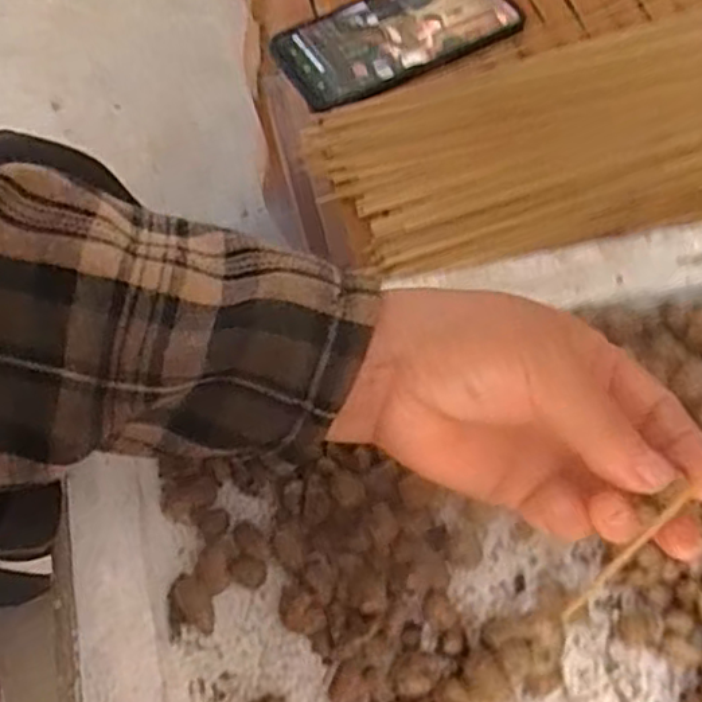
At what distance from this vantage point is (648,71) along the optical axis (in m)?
0.557

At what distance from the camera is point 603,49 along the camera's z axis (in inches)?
22.32

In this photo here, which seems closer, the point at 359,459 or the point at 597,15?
the point at 359,459

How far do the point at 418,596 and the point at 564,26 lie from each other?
0.408 metres

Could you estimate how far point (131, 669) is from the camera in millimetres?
321

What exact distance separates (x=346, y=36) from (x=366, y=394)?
0.348m

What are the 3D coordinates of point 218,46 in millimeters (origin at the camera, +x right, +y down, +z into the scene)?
(-169, -389, 1031)

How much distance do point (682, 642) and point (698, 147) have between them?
30.5 centimetres

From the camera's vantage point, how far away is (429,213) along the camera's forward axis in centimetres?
49.6

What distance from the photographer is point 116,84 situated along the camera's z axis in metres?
1.034

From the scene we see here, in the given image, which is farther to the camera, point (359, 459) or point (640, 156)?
point (640, 156)

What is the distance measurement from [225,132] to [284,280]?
29.95 inches

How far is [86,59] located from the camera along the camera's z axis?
1.061 m

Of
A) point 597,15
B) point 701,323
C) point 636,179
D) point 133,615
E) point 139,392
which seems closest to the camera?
point 139,392

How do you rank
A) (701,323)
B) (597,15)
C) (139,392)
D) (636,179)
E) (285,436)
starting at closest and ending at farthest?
(139,392), (285,436), (701,323), (636,179), (597,15)

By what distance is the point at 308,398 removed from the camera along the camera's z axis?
11.14 inches

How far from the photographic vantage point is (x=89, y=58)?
1063 millimetres

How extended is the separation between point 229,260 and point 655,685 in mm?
246

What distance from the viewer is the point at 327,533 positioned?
0.369 metres

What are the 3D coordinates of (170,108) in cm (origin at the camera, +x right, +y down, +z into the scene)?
(-22.6, -30.3, 100.6)

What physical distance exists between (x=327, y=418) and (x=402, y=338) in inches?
1.49

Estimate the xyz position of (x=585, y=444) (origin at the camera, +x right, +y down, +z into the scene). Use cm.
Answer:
(7.5, 3.0, 27.8)

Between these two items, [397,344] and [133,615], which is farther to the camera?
[133,615]
